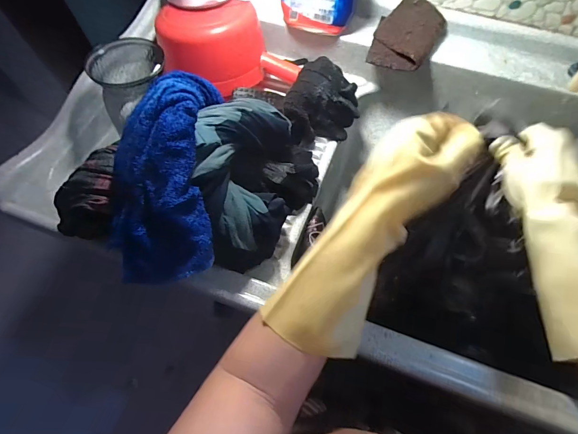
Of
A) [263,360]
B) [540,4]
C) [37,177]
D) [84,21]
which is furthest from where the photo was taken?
[84,21]

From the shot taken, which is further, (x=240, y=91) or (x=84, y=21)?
(x=84, y=21)

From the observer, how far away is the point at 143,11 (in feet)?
1.799

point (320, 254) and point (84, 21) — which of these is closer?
point (320, 254)

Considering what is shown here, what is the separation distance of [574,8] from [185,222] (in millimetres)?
628

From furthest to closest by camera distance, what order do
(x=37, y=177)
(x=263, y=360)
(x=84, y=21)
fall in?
(x=84, y=21) → (x=37, y=177) → (x=263, y=360)

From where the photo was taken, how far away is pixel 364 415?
0.503 metres

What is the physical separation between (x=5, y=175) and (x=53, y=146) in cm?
6.7

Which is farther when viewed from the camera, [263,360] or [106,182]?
[106,182]

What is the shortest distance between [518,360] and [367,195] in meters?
0.369

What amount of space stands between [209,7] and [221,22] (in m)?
0.040

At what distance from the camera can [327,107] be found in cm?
52.6

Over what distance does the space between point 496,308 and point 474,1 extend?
475 millimetres

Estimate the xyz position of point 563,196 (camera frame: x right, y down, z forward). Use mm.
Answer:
(277, -20, 336)

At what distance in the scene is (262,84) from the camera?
588mm

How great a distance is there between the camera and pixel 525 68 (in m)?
0.532

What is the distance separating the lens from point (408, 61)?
542mm

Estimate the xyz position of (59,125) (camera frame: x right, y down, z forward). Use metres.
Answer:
(-0.315, -0.126, 0.468)

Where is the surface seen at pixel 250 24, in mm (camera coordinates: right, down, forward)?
(-61, -299, 529)

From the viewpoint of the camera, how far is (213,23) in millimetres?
509

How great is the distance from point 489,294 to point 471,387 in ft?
0.612

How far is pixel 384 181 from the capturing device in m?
0.299

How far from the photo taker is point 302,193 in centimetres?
47.7
